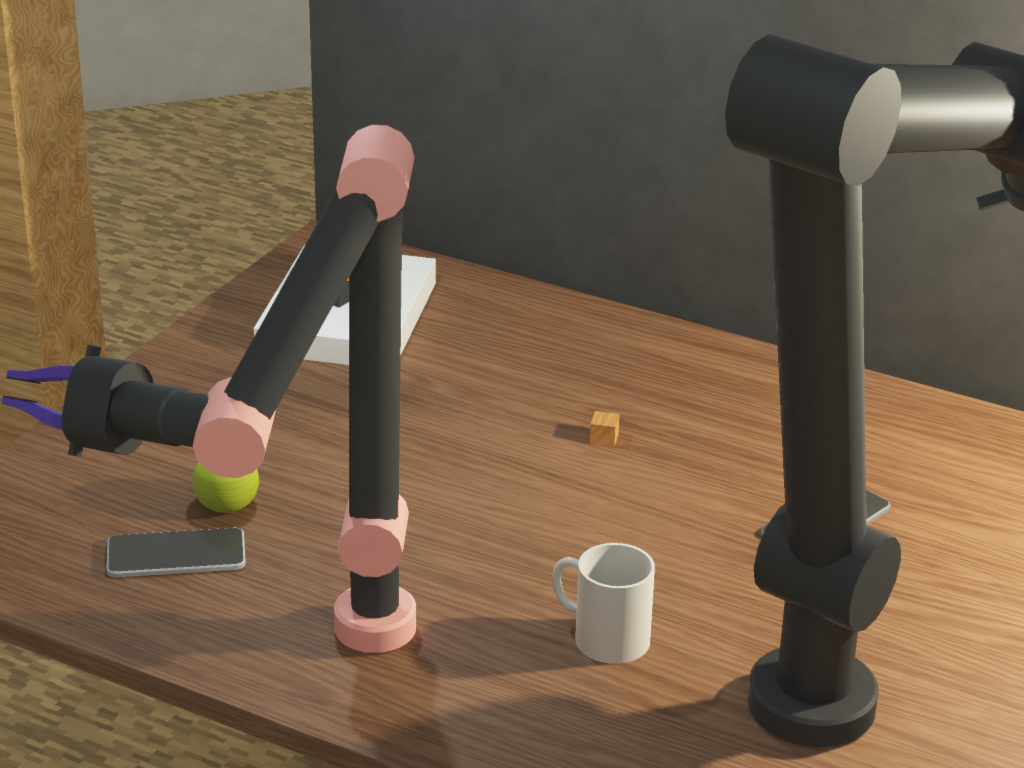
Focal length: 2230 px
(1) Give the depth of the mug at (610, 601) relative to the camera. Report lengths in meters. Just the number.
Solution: 2.3
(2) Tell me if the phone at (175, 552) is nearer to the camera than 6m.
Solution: Yes
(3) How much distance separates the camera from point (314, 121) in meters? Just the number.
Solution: 3.2
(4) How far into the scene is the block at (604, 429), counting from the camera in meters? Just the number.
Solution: 2.7
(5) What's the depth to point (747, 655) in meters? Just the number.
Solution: 2.4
